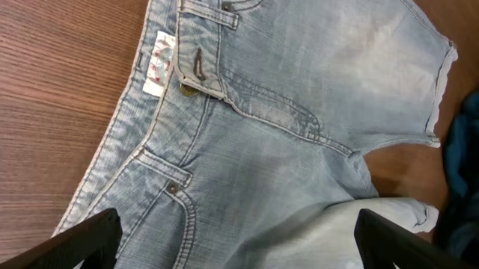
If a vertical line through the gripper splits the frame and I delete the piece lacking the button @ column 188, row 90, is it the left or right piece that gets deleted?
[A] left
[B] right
[B] right
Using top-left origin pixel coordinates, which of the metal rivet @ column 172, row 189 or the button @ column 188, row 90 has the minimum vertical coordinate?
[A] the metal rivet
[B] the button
[B] the button
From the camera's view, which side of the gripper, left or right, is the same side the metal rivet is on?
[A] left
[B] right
[A] left
